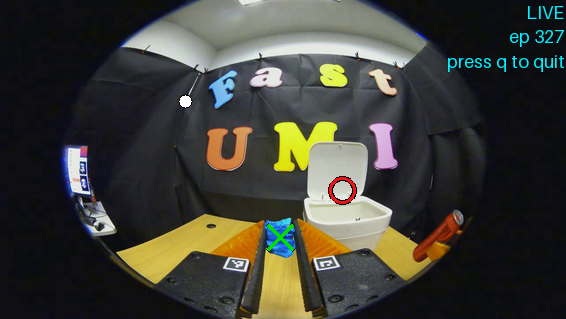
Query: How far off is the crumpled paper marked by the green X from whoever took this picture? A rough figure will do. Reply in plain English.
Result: Around 12cm.
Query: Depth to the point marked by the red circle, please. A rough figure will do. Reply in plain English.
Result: The point marked by the red circle sits about 38cm away.
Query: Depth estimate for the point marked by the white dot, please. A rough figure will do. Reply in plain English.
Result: About 72cm from the camera.
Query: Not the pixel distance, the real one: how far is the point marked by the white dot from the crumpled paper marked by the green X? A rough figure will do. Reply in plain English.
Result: approx 107cm
